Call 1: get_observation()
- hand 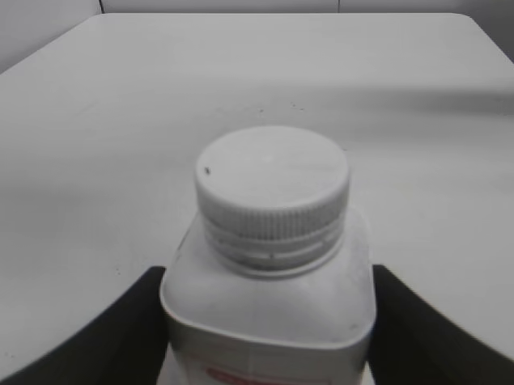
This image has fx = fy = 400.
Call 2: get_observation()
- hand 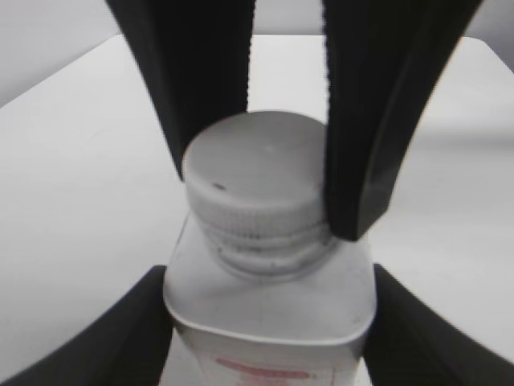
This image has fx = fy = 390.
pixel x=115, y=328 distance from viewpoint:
8.5 cm
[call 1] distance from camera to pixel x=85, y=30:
54.8 cm
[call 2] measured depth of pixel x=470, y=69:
50.6 cm
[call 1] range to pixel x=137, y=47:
49.9 cm
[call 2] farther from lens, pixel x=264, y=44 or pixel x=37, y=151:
pixel x=264, y=44
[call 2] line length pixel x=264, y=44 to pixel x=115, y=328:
54.8 cm
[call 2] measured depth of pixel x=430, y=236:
27.0 cm
